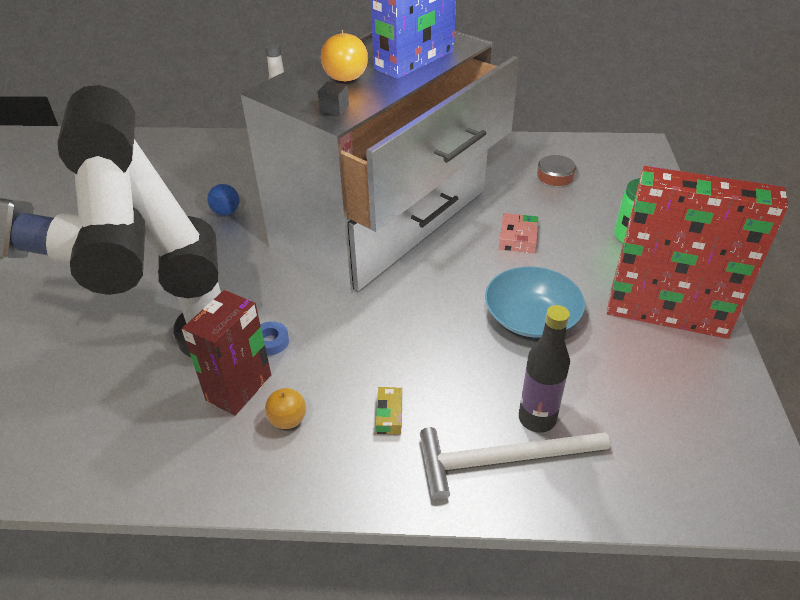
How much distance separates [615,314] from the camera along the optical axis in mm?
1251

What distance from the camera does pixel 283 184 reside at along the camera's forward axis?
1250mm

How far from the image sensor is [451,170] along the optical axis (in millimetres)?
1273

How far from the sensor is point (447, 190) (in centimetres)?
140.2

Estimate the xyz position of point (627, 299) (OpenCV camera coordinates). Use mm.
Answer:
(400, -1, 1220)

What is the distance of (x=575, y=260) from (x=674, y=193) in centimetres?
33.1

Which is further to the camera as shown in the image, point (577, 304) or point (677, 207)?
point (577, 304)

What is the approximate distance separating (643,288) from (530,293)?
0.658 ft

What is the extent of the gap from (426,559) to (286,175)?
44.66 inches

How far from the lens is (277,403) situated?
1.052 m

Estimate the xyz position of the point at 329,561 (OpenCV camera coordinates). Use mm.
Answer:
(-188, 696, 1847)

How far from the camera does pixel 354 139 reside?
1379mm

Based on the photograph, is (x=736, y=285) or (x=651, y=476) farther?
(x=736, y=285)

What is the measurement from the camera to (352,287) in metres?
1.302

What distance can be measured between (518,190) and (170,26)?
3.698 m

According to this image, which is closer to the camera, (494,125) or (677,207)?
(677,207)

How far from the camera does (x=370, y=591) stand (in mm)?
1787
